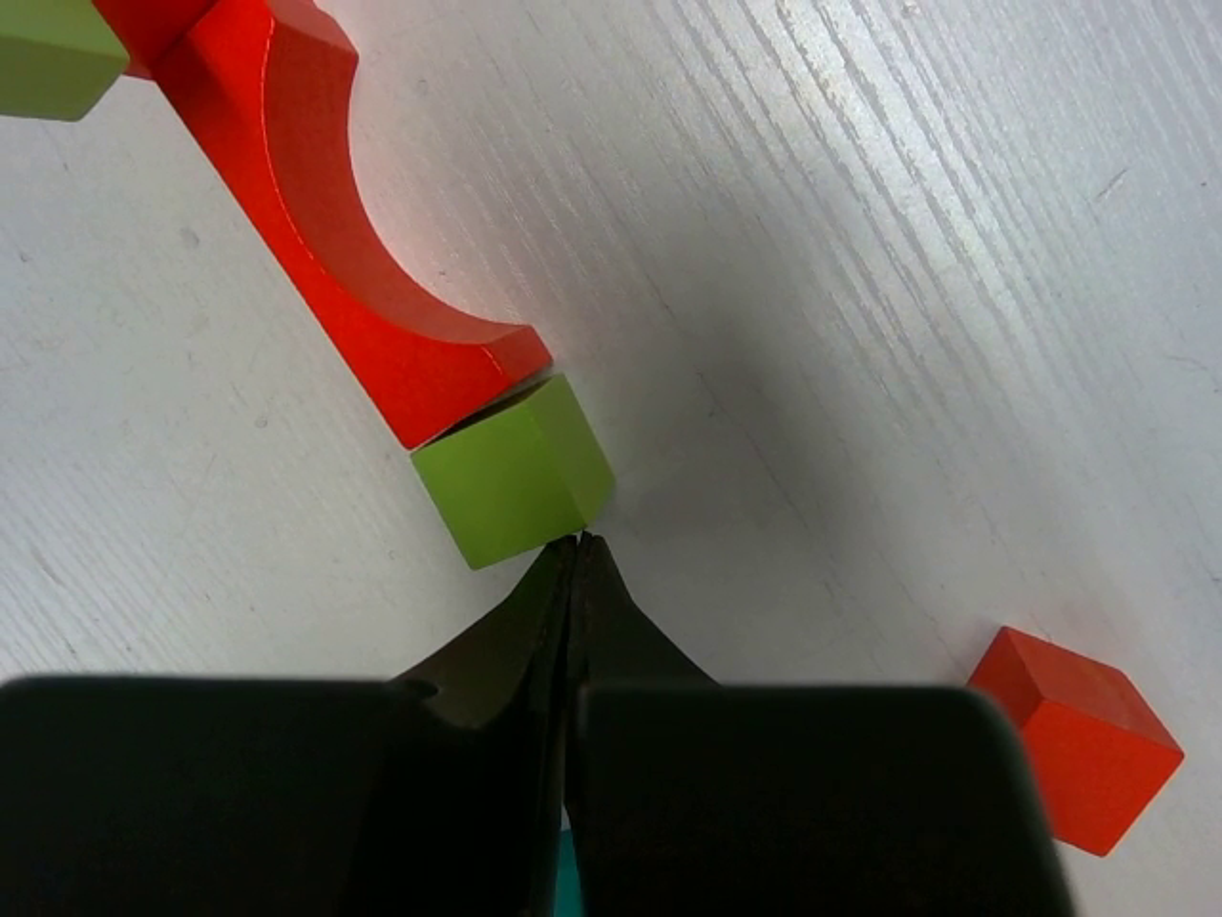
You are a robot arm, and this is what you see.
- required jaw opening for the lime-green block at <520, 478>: 3.3 cm
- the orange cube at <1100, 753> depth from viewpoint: 12.6 cm
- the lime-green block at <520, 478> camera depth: 13.2 cm
